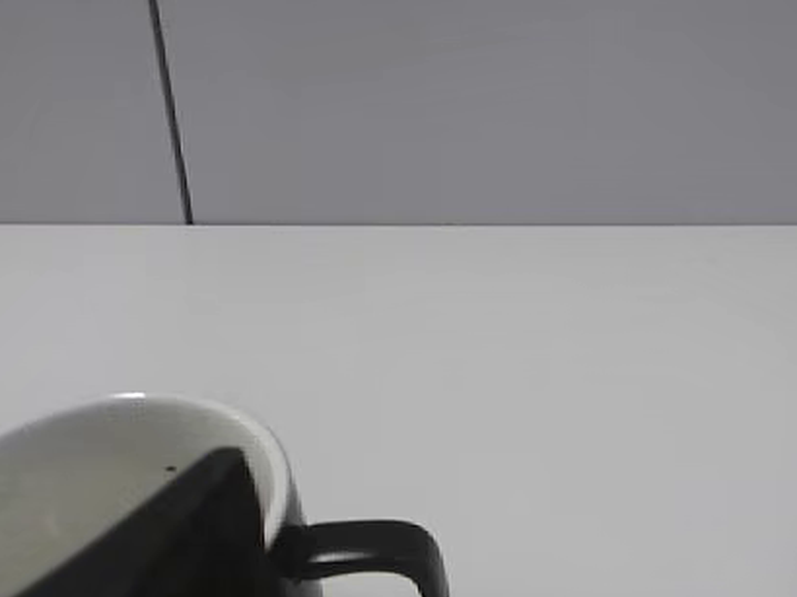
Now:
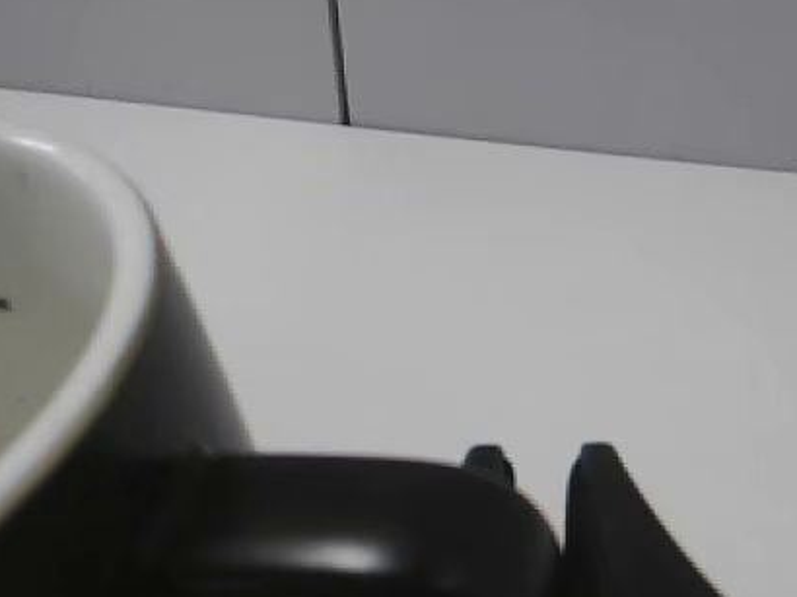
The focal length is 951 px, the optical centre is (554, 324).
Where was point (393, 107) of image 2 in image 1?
[231, 205]
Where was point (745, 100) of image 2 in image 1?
[518, 175]
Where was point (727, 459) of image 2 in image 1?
[539, 438]
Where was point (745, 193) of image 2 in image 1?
[528, 246]
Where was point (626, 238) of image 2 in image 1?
[442, 290]
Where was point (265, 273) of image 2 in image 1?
[151, 351]
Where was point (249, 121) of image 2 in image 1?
[101, 228]
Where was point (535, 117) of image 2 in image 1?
[354, 202]
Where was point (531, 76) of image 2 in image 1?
[347, 171]
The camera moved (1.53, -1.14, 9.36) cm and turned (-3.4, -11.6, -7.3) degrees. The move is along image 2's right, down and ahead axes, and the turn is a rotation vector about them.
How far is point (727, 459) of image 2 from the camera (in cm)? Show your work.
Same point in image 1: (539, 438)
Lens distortion: small
Without the rotation = (539, 438) rotated by (3.4, 11.6, 7.3) degrees = (722, 392)
Shift in y = 392 − 459 = -67 px
Pixels from centre = 392 − 324 = 68 px
Depth = (focal length × move down − pixels from centre × move ahead) / shift = (951 × (-1.14) − 68 × 9.36) / (-67) = (-1084.14 − 636.48) / (-67) = -1720.62 / (-67) = 25.7 cm
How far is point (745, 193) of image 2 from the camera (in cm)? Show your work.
Same point in image 1: (528, 246)
Lens distortion: small
Without the rotation = (528, 246) rotated by (3.4, 11.6, 7.3) degrees = (736, 197)
Shift in x = 736 − 745 = -9 px, too small to triangulate
Depth by eye ≈ 35.8 cm
